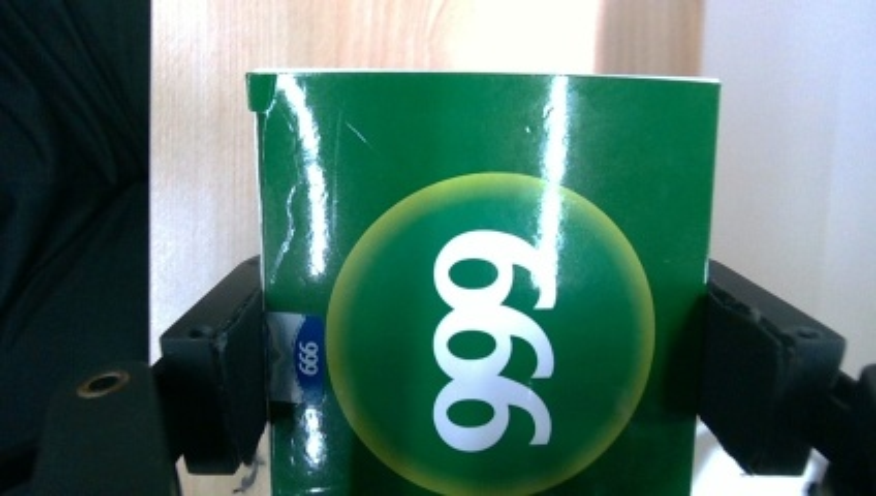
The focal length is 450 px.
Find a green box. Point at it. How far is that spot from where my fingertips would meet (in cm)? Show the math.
Where the fingertips would meet: at (472, 273), depth ≈ 11.2 cm
Green box: at (488, 201), depth ≈ 7.5 cm
Ahead = object depth − fingertip depth = 7.5 − 11.2 = -3.7 cm
Right of the fingertips ≈ 0.0 cm
Down from the fingertips ≈ -1.4 cm
Total distance = √(ahead² + right² + down²) = √((-3.7)² + 0.0² + (-1.4)²) = 4.0 cm
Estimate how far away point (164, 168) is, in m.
0.189
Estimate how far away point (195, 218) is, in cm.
19.1
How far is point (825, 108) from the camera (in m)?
0.215
